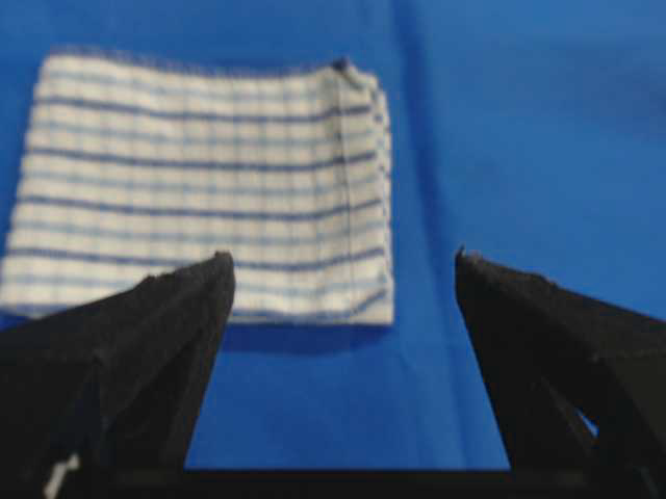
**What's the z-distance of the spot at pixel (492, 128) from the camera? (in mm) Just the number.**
356

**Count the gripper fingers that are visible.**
There are two gripper fingers in view.

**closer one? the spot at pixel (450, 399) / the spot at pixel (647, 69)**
spot at pixel (450, 399)

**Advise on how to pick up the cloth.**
Pinch a folded edge gently between the fingers and lift slowly so it doesn't unfold.

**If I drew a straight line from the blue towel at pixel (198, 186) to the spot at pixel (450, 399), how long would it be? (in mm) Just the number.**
160

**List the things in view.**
Striped folded cloth, blue covering, black gripper fingers

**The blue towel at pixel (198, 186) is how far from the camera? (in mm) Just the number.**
335

